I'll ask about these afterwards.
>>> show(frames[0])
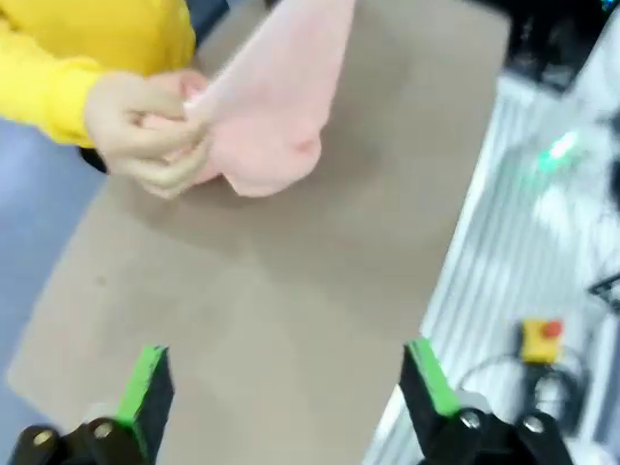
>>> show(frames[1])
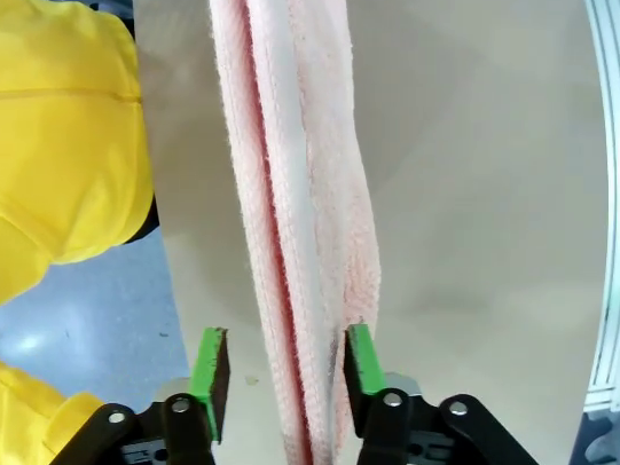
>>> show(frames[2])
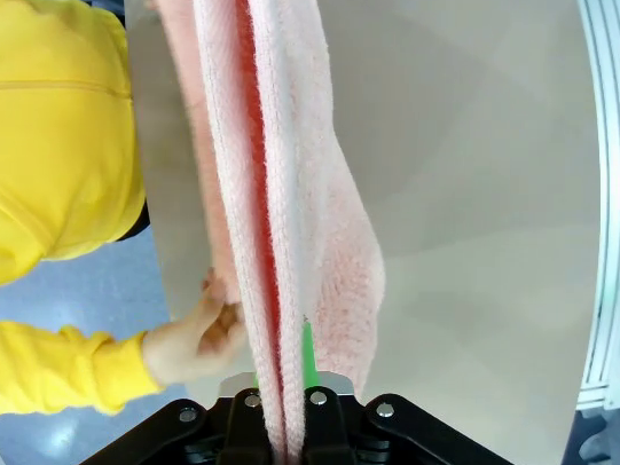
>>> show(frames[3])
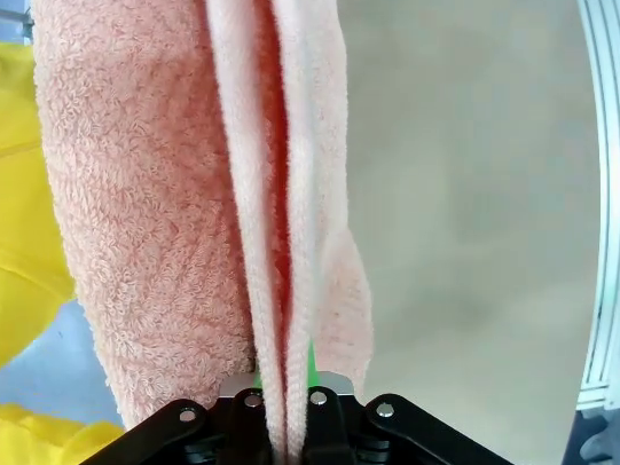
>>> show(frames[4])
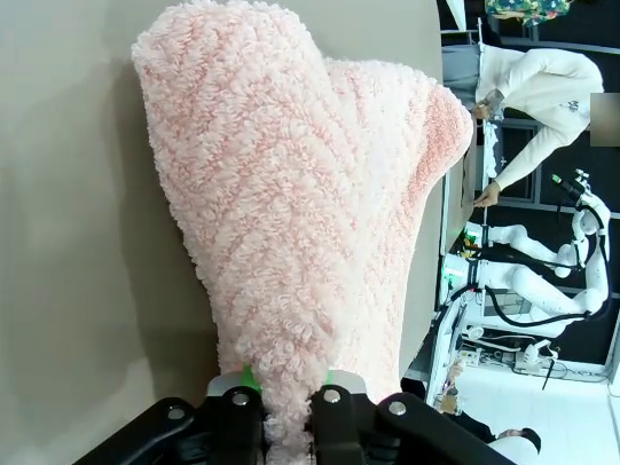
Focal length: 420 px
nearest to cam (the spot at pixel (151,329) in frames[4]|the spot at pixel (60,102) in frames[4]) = The spot at pixel (60,102) in frames[4].
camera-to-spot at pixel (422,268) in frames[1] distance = 19.4in.
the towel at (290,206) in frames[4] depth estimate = 4.3in.
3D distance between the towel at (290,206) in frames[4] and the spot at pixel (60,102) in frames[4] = 3.0in.
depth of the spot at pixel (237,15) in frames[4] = 3.9in.
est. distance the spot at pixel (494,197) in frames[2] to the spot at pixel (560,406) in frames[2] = 13.1in.
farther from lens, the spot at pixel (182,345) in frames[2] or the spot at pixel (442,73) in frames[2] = The spot at pixel (442,73) in frames[2].
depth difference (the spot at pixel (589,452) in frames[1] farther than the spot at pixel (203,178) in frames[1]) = 33.0in.
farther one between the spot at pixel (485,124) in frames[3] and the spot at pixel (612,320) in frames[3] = The spot at pixel (612,320) in frames[3].
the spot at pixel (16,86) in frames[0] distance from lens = 15.4in.
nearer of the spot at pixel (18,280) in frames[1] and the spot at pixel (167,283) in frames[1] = The spot at pixel (18,280) in frames[1].
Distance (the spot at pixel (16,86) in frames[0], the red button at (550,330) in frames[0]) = 35.8in.
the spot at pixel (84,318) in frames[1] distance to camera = 68.7in.
